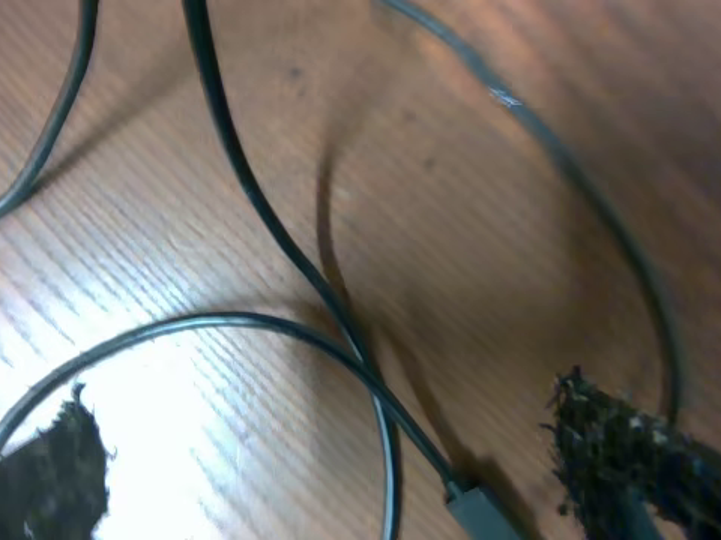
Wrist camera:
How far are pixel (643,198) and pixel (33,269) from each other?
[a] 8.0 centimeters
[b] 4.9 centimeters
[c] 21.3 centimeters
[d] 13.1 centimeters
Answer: [c]
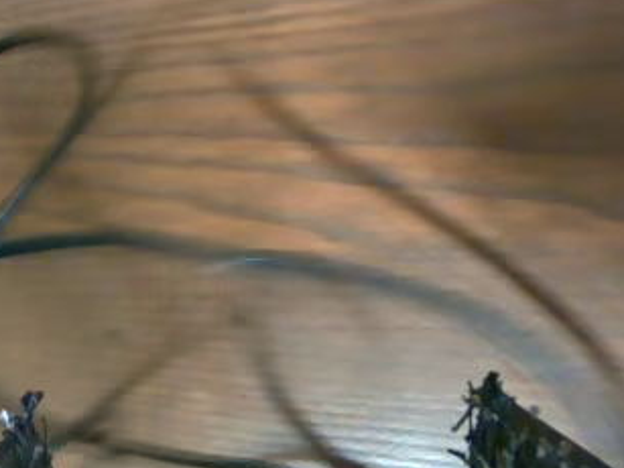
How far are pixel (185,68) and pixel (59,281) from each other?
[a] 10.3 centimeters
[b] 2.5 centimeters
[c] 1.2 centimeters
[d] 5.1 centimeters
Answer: [a]
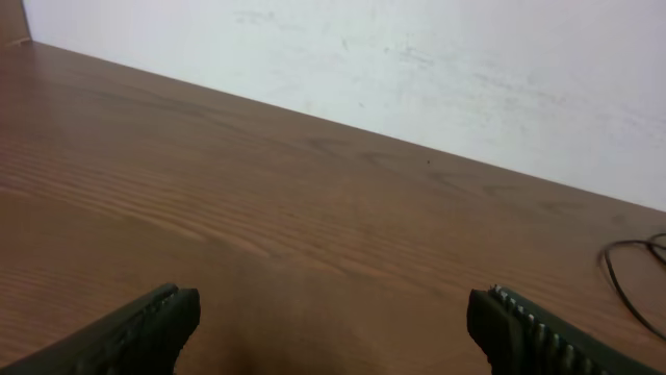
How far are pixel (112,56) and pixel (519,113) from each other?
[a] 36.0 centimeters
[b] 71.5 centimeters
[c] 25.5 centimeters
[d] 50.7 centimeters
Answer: [b]
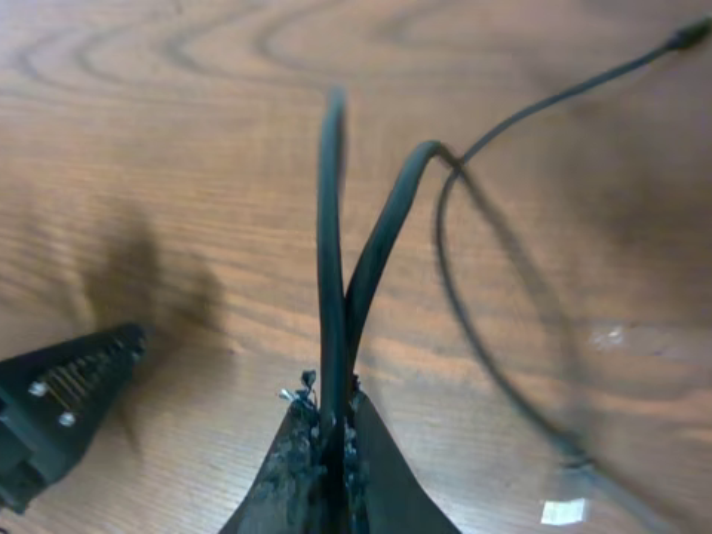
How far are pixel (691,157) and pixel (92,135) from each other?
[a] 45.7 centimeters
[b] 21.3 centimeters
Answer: [a]
